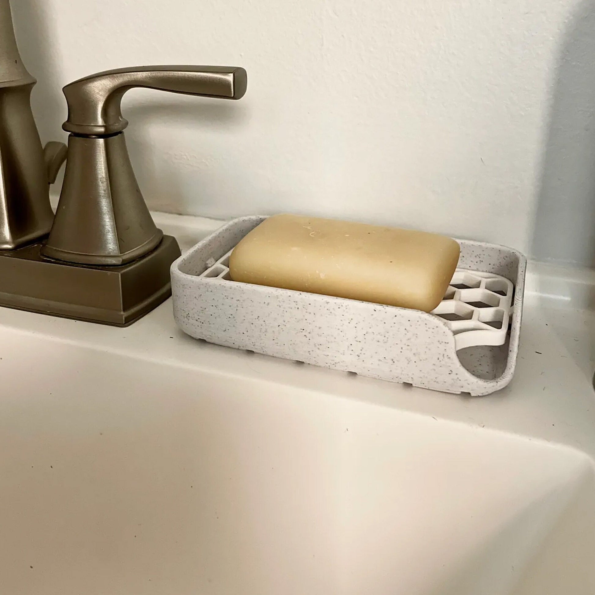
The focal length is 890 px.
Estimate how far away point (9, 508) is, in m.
0.376
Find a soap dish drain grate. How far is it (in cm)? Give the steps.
Location: (457, 307)
Edges: (205, 264), (510, 314)
Span in the image = √((510 - 205)² + (314 - 264)²) = 309 px
Physical span ≈ 12.3 cm
Distance from the camera = focal length · physical span / span in the image = 890 · 12.3 / 309 = 35.4 cm
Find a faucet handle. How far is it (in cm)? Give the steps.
Location: (115, 83)
Edges: (69, 108), (244, 71)
Span in the image = √((244 - 69)² + (108 - 71)²) = 179 px
Physical span ≈ 7.1 cm
Distance from the camera = focal length · physical span / span in the image = 890 · 7.1 / 179 = 35.3 cm
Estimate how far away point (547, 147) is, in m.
0.370
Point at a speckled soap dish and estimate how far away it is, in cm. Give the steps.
Location: (362, 320)
Edges: (174, 299), (516, 335)
Span in the image = √((516 - 174)² + (335 - 299)²) = 344 px
Physical span ≈ 12.9 cm
Distance from the camera = focal length · physical span / span in the image = 890 · 12.9 / 344 = 33.4 cm
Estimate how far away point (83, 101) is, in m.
0.357
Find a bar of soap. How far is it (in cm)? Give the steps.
Location: (347, 260)
Edges: (234, 250), (454, 271)
Span in the image = √((454 - 234)² + (271 - 250)²) = 221 px
Physical span ≈ 8.5 cm
Distance from the camera = focal length · physical span / span in the image = 890 · 8.5 / 221 = 34.2 cm
